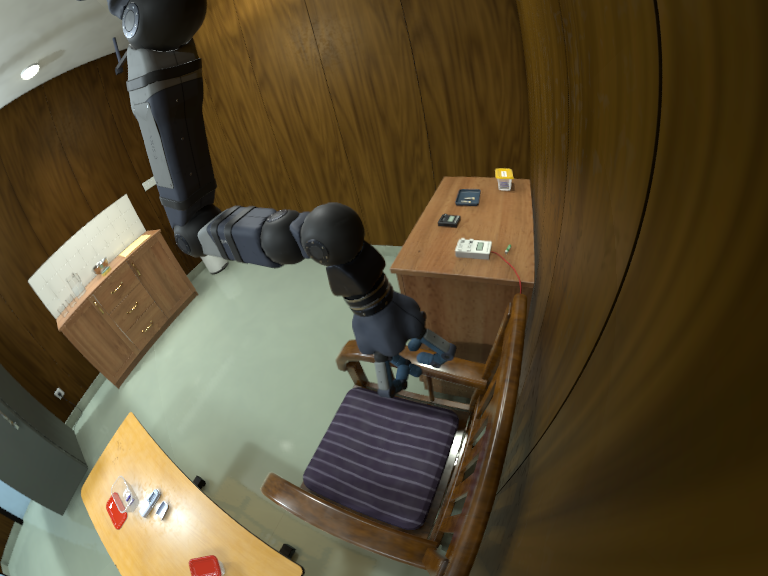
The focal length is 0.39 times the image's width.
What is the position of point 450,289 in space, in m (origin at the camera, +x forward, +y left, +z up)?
(0.920, -0.210, -0.005)

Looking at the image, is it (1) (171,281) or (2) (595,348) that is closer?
(2) (595,348)

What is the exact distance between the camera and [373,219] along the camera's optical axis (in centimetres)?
222.2

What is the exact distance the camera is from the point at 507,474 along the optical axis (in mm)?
577

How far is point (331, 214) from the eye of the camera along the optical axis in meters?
0.29

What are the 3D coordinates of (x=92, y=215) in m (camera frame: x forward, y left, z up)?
(1.712, 2.669, 0.664)

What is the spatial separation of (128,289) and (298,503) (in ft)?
8.03

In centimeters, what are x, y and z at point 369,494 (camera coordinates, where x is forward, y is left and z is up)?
(72.3, 4.3, -60.6)

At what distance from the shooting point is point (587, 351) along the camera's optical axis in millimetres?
220

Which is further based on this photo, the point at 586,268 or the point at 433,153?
the point at 433,153

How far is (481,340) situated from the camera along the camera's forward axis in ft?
3.36

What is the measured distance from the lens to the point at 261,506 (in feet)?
3.48

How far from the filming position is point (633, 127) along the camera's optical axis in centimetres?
11.9

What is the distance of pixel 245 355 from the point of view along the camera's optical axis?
1.86 metres

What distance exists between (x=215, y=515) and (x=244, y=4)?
2864 mm

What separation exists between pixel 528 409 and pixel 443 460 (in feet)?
1.23

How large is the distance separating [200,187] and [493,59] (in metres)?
1.57

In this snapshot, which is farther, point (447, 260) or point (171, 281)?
point (171, 281)

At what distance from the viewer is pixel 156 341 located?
7.194 feet

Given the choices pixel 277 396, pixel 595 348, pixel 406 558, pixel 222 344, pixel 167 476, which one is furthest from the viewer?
pixel 222 344

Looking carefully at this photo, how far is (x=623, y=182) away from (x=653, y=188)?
54 millimetres

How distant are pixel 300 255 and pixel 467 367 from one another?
0.63m

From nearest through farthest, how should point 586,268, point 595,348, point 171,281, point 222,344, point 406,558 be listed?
point 595,348, point 586,268, point 406,558, point 222,344, point 171,281
